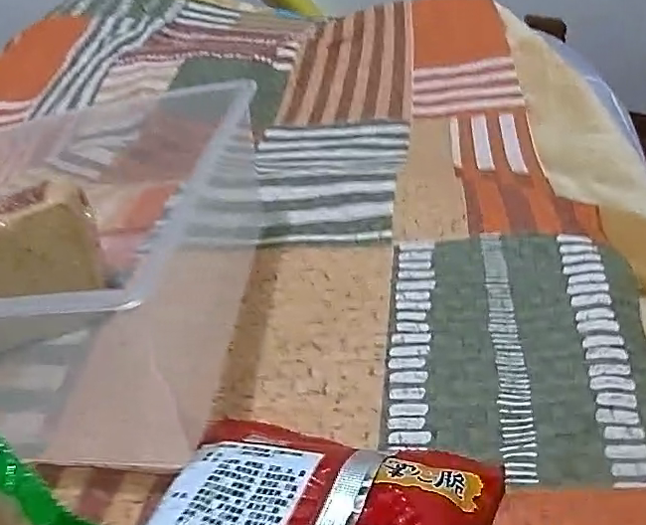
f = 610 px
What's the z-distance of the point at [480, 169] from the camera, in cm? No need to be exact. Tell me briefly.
The z-distance from the camera to the point at [480, 169] is 43 centimetres.
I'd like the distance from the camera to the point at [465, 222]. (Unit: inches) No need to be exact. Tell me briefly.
The distance between the lens and the point at [465, 222] is 11 inches.
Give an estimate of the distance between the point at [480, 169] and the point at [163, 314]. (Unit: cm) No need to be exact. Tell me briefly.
Between the point at [480, 169] and the point at [163, 314], the distance is 32 centimetres.
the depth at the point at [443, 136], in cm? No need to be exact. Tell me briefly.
The z-distance from the camera to the point at [443, 136] is 50 centimetres.
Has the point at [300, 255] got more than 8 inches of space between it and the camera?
yes
